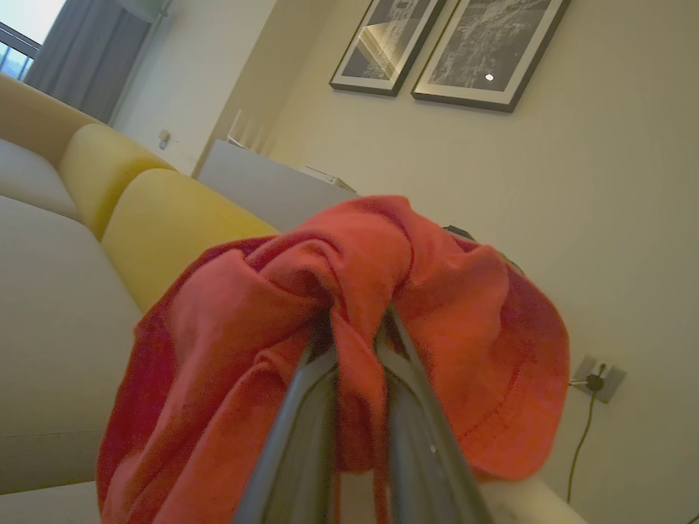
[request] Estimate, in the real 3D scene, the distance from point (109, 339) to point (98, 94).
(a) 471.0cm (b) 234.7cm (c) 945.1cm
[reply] b
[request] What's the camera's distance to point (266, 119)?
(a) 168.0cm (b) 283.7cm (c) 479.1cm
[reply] a
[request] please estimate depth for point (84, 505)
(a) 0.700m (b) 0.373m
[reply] b
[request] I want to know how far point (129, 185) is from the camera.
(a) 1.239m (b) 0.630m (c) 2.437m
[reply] a
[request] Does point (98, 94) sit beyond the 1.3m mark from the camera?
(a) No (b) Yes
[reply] b
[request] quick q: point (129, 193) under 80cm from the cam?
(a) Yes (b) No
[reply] b
